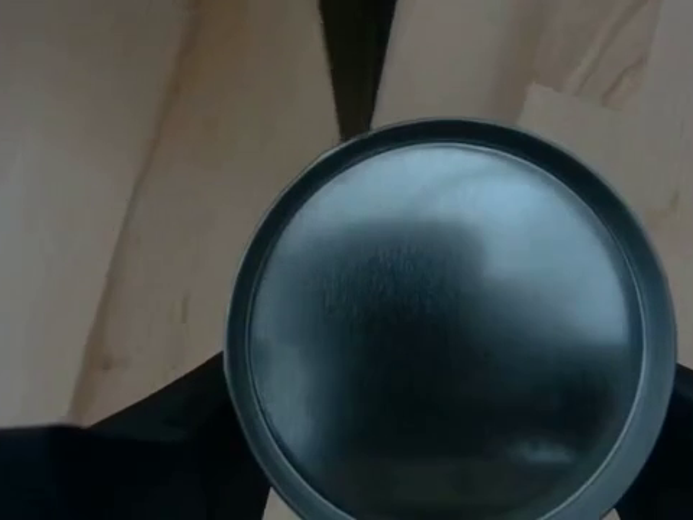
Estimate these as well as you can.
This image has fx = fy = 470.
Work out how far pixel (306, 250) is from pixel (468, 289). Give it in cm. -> I'd say 2.7 cm.
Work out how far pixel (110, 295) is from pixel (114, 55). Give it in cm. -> I'd say 9.3 cm.
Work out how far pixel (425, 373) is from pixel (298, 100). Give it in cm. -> I'd say 14.4 cm.
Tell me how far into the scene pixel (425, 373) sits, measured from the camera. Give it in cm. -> About 7.5 cm from the camera.
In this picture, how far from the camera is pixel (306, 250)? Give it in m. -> Around 0.079 m.
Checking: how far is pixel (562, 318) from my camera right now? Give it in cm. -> That's 7.3 cm.
